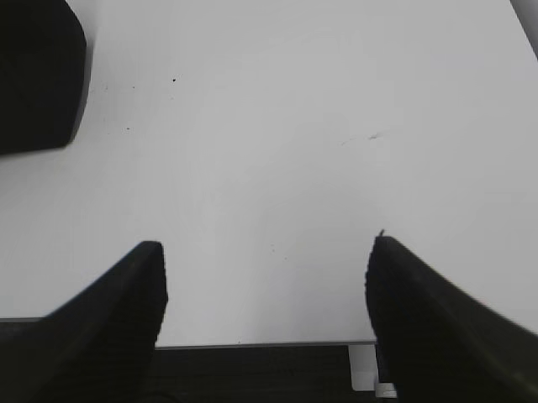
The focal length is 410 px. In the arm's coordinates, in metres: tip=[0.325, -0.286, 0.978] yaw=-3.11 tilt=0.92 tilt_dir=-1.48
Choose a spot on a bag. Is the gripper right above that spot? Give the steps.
Bag: pixel (38, 75)
Going straight down, the gripper lands at: (293, 390)
Error right in the image ≈ -0.217 m
Error up in the image ≈ 0.237 m
Image right, in the arm's axes = (cos(yaw), sin(yaw)) = (cos(-3.11), sin(-3.11)) = (-1.000, -0.032)
Image up, in the arm's axes = (-sin(yaw), cos(yaw)) = (0.032, -1.000)
Move = error right · image right + error up · image up = -0.217 · (-1.000, -0.032) + 0.237 · (0.032, -1.000) = (0.225, -0.230) m
Target = tip + move = (0.325, -0.286) + (0.225, -0.230) = (0.550, -0.516) m
Length of the move = √(0.225² + (-0.230)²) = 0.322 m
Lined up (within 0.02 m)? 0.322 ≥ 0.02, so no
